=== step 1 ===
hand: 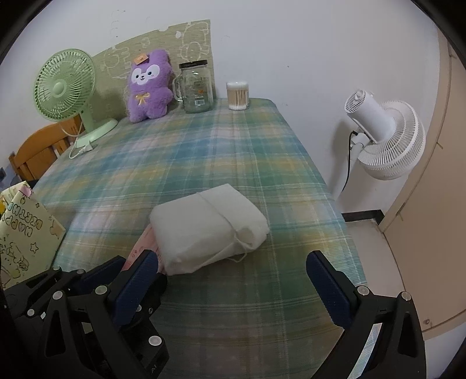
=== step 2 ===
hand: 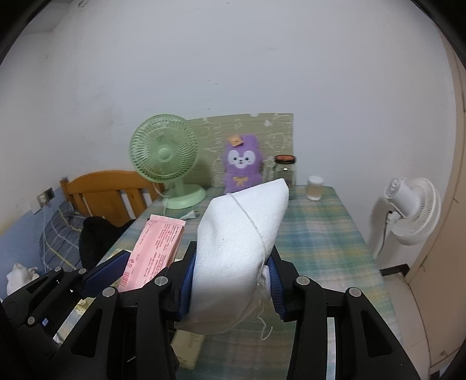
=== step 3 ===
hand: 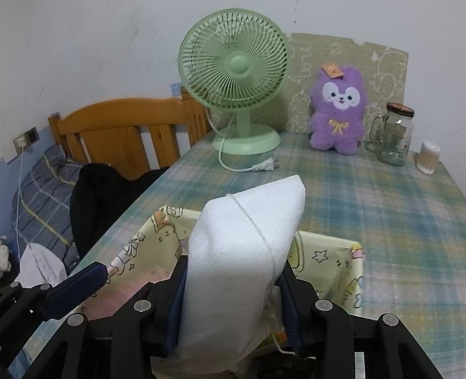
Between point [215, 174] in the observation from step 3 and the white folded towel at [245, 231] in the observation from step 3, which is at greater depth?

Point [215, 174] in the observation from step 3

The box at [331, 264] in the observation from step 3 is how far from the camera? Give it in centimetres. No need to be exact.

18 cm

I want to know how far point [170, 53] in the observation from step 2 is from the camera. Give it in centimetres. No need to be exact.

49 cm

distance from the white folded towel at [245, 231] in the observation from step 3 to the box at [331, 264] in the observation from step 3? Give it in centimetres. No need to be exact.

13 cm

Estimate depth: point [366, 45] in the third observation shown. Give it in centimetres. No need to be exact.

42 cm

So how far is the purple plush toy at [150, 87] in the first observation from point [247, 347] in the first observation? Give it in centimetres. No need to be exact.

54 cm

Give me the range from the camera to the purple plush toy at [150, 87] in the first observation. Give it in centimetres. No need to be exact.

37 cm

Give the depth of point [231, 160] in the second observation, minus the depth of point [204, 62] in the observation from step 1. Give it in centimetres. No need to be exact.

26 cm

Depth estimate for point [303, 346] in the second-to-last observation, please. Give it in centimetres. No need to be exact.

4 cm

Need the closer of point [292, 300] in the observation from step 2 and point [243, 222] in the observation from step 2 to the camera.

Point [292, 300] in the observation from step 2

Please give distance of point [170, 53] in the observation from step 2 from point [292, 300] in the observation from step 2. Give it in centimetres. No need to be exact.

78 cm

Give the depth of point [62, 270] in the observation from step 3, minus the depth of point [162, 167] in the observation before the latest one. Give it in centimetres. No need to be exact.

9 cm

